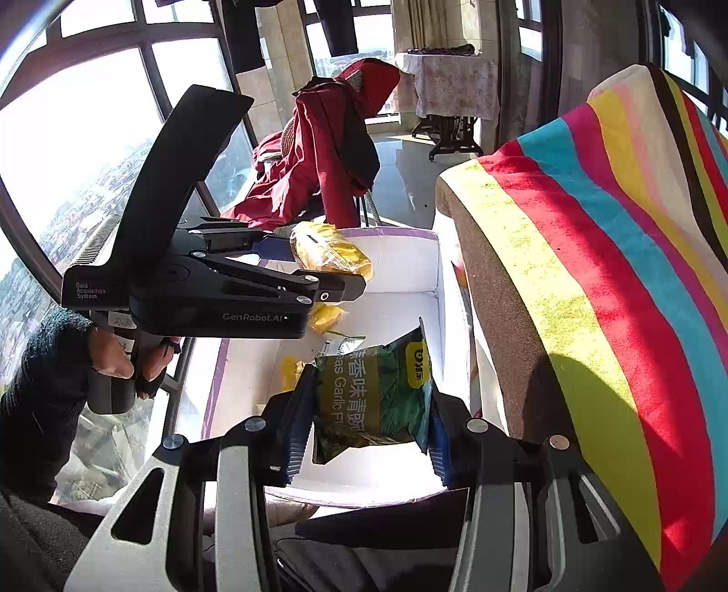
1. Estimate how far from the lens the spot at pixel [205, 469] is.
The estimated depth of the spot at pixel [205, 469] from the camera is 6.0 centimeters.
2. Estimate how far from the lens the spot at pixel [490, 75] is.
The estimated depth of the spot at pixel [490, 75] from the camera is 113.6 centimeters.
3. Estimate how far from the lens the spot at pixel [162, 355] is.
The estimated depth of the spot at pixel [162, 355] from the camera is 13.6 centimeters.
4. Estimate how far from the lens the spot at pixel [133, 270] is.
The estimated depth of the spot at pixel [133, 270] from the camera is 8.8 centimeters.
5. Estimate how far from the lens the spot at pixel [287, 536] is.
The estimated depth of the spot at pixel [287, 536] from the camera is 18.8 centimeters.
